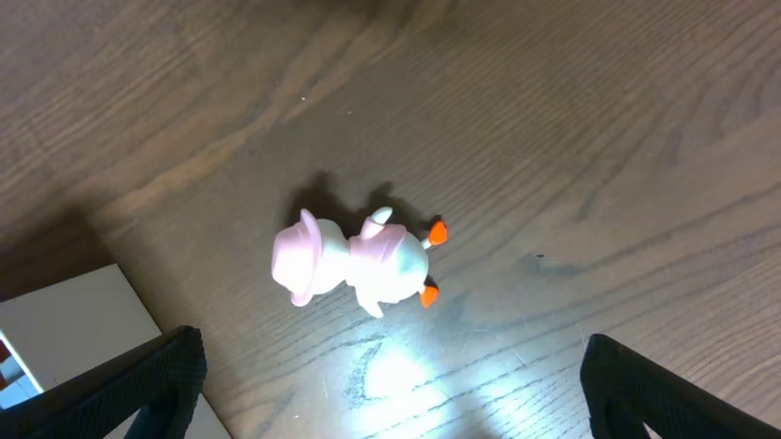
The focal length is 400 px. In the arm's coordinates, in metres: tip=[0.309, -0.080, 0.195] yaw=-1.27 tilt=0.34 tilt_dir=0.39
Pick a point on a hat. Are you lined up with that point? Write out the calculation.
Hat: pixel (299, 239)
Spot straight below the gripper: (396, 249)
Offset right in the image ≈ -0.062 m
Offset up in the image ≈ 0.007 m
Image right, in the arm's axes = (cos(yaw), sin(yaw)) = (cos(-1.27), sin(-1.27)) = (0.296, -0.955)
Image up, in the arm's axes = (-sin(yaw), cos(yaw)) = (0.955, 0.296)
Move = offset right × image right + offset up × image up = -0.062 × (0.296, -0.955) + 0.007 × (0.955, 0.296) = (-0.012, 0.061) m
New position = tip + move = (0.309, -0.080) + (-0.012, 0.061) = (0.297, -0.019) m
Length of the move = √((-0.012)² + 0.061²) = 0.062 m
Lined up (within 0.02 m)? 0.062 ≥ 0.02, so no
